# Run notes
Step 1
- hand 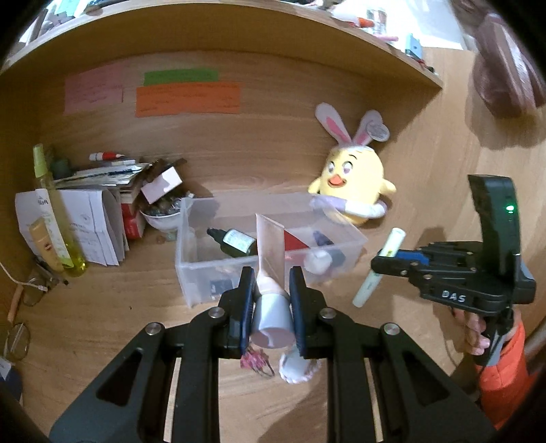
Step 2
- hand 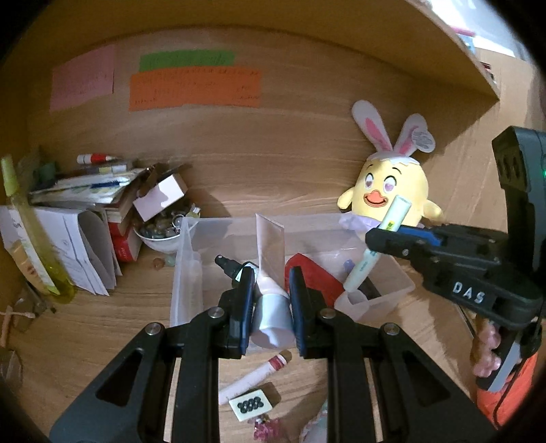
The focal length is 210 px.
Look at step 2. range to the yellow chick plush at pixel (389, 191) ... 30 centimeters
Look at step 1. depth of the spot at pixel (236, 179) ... 45 centimeters
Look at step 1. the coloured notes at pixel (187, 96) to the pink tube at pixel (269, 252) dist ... 35 centimeters
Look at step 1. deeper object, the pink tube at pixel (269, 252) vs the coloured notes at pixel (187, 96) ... the coloured notes
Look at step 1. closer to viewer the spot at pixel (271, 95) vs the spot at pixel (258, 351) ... the spot at pixel (258, 351)
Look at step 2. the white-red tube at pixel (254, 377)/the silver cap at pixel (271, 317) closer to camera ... the silver cap
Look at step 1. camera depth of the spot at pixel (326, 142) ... 48 centimeters
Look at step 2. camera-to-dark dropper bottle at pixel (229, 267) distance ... 25 centimeters
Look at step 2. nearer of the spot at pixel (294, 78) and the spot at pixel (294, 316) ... the spot at pixel (294, 316)
